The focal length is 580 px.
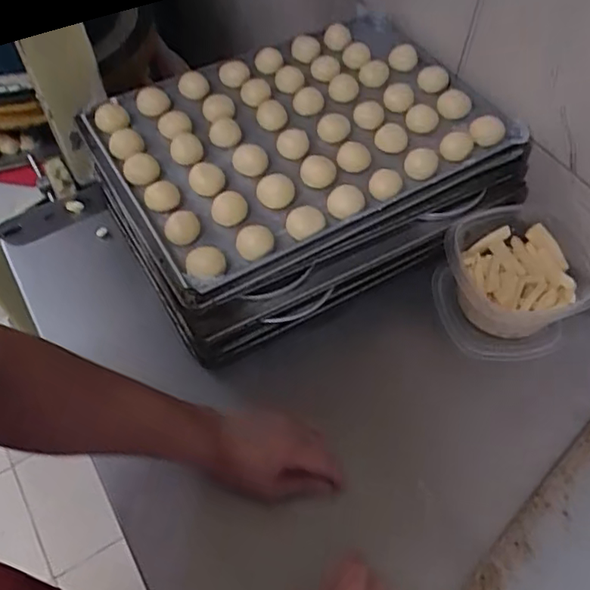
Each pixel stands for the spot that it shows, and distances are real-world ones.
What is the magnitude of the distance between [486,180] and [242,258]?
32.2 centimetres

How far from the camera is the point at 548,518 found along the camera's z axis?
1.915 ft

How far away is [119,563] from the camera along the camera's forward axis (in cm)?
132.0

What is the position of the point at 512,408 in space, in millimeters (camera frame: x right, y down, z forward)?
(257, 134, 680)

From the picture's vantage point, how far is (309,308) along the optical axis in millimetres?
670

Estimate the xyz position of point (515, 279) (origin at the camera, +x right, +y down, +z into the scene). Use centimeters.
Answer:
(26.1, -1.8, 68.1)

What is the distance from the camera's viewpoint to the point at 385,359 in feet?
2.36

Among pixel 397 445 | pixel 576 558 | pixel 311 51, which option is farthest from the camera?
pixel 311 51

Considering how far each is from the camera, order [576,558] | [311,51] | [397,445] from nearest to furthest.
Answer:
1. [576,558]
2. [397,445]
3. [311,51]

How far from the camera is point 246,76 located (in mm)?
756

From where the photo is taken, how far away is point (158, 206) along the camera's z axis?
2.095 feet

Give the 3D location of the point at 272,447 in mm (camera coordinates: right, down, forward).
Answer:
(-22, 148, 561)

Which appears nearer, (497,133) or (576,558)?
(576,558)

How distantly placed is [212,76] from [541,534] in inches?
26.40

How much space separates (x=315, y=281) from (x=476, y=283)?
0.614ft

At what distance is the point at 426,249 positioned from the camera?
0.72 metres

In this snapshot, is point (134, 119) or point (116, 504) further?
point (134, 119)

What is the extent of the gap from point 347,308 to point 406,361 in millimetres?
98

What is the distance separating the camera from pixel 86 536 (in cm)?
134.3

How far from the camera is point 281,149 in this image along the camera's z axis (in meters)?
0.69

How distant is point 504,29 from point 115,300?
56.6 cm

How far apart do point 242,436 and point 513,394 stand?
1.096 ft

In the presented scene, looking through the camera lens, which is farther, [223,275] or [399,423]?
[399,423]
